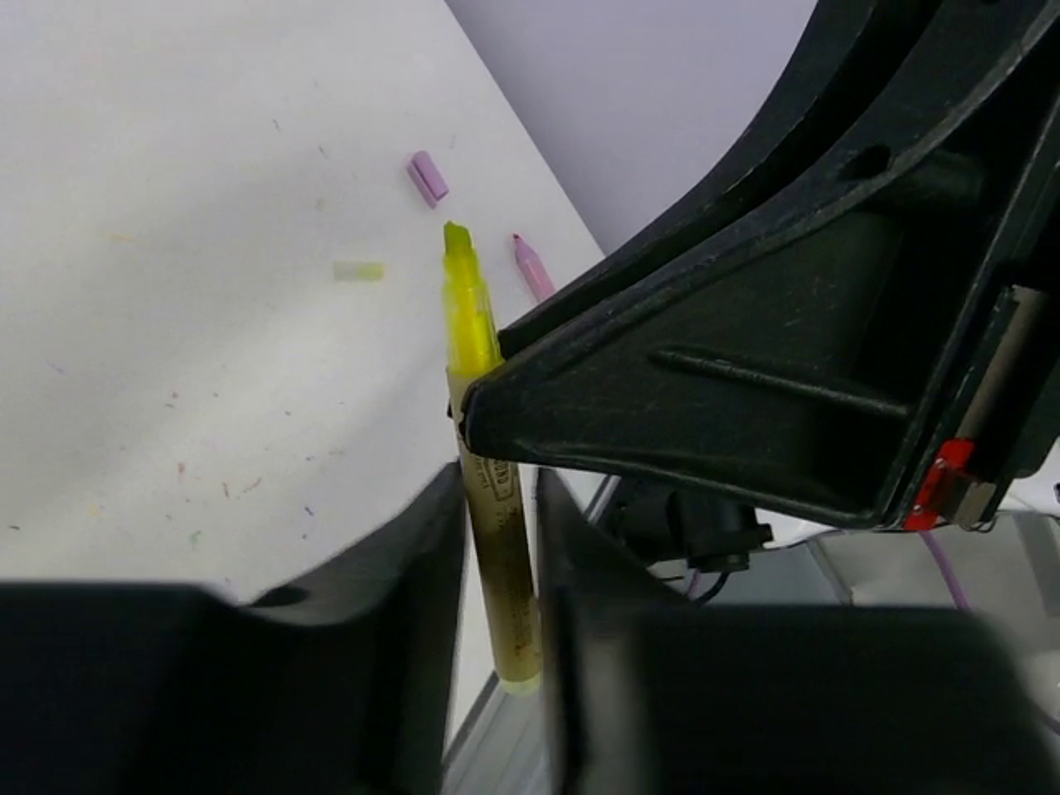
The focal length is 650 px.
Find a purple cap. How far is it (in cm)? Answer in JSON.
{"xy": [424, 173], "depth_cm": 54.0}
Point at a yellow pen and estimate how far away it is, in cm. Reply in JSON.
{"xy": [491, 481], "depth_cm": 12.4}
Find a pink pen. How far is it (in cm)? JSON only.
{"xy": [527, 260], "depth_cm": 61.8}
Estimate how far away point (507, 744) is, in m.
0.47
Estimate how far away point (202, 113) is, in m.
0.42
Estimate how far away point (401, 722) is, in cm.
9.3
